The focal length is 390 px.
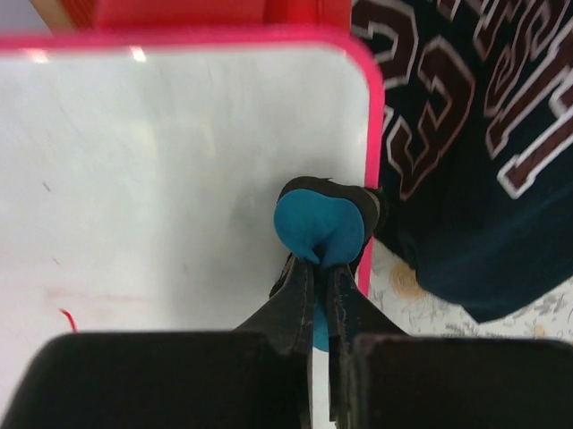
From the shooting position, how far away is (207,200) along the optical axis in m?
0.155

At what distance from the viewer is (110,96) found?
13.4 cm

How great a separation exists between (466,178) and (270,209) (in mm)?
100

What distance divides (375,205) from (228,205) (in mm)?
59

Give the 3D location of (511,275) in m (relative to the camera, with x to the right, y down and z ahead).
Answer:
(0.131, 0.036, 0.212)

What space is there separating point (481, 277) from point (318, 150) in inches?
5.87

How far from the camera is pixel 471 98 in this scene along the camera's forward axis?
193 millimetres

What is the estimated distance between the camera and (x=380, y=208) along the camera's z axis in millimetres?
136

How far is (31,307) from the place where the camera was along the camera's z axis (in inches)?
7.10

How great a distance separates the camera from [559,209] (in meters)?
0.164

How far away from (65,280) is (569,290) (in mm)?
431

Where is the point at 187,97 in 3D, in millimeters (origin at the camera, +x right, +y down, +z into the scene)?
(-33, -39, 134)

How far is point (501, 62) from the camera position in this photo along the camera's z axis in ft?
0.536

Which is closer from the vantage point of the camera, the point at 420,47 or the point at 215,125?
the point at 215,125

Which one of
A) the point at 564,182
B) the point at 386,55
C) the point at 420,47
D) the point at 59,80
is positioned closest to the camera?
the point at 59,80

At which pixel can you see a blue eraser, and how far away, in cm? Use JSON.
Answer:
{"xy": [318, 229], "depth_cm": 12.3}

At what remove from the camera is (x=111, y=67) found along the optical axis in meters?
0.129

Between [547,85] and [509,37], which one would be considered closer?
[547,85]
